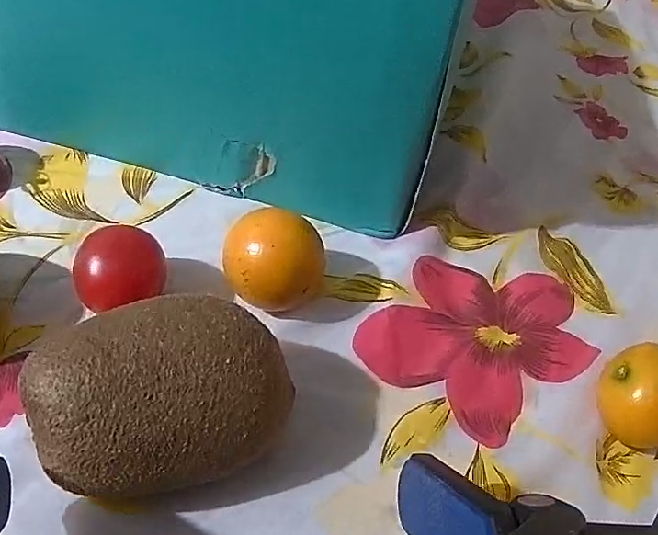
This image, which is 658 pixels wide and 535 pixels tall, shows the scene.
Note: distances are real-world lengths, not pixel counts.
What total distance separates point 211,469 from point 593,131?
10.00 inches

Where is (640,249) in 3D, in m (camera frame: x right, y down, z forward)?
(0.131, -0.008, 0.267)

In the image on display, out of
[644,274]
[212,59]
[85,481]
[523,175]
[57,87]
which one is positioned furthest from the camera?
[523,175]

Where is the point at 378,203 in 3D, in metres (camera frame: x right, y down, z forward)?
(0.017, -0.022, 0.233)

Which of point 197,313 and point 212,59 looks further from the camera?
point 212,59

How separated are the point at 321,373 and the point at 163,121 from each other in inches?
4.06

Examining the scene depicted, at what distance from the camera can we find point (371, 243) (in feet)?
0.786

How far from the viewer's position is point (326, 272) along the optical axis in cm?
22.8

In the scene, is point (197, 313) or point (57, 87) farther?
point (57, 87)

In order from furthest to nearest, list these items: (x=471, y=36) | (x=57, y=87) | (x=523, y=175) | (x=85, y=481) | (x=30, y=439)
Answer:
(x=471, y=36)
(x=523, y=175)
(x=57, y=87)
(x=30, y=439)
(x=85, y=481)

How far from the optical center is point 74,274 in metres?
0.194

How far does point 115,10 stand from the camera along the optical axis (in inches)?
7.88

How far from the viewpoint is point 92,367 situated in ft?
0.488

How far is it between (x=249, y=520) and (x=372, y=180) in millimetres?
116

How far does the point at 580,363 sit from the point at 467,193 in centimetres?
8.2

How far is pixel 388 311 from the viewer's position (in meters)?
0.220

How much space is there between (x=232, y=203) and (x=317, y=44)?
0.238 ft

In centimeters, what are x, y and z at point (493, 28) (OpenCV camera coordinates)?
(9.7, -13.4, 36.8)

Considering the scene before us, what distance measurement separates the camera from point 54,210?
228 millimetres

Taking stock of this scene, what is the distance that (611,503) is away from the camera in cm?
18.8

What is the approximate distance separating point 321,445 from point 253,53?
0.117 m

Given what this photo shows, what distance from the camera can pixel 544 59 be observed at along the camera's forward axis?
1.172 ft

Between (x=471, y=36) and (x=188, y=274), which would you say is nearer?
(x=188, y=274)
